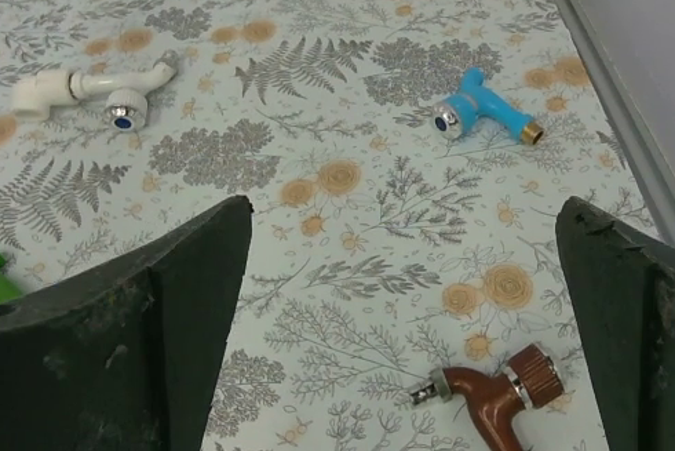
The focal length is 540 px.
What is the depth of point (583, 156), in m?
0.52
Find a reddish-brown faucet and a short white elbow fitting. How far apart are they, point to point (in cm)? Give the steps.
Reddish-brown faucet: pixel (529, 385), depth ≈ 36.0 cm
Short white elbow fitting: pixel (51, 88), depth ≈ 53.9 cm
Offset across the image ≈ 49.2 cm
Depth offset = 53.9 - 36.0 = 17.9 cm
Straight-line distance = sqrt(offset across the image^2 + depth offset^2) = sqrt(49.2^2 + 17.9^2) = 52.4 cm
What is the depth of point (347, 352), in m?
0.41
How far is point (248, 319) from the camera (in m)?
0.42
